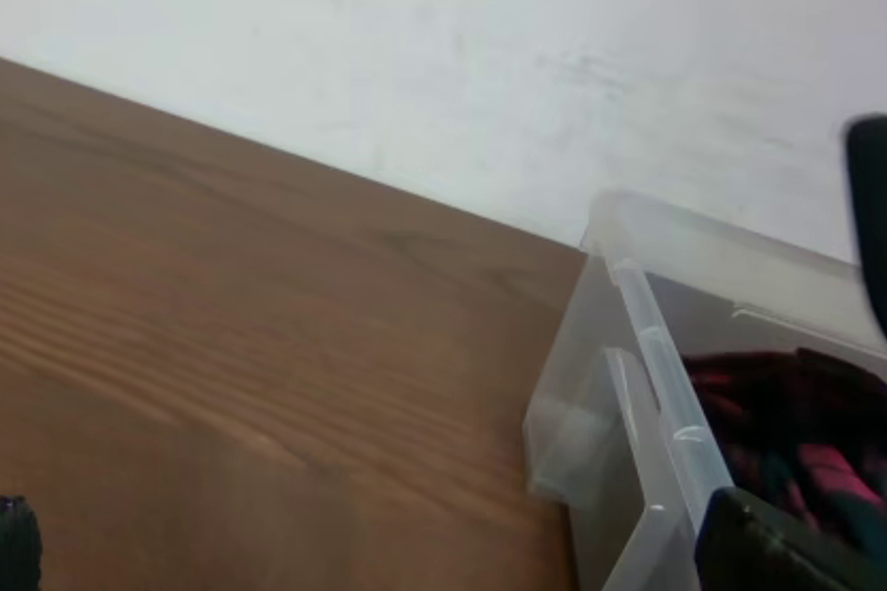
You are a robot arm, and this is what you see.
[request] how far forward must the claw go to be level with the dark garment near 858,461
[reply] 13.4 cm more.
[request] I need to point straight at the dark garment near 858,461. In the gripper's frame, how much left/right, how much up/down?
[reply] It's 19.2 cm right and 10.4 cm down.
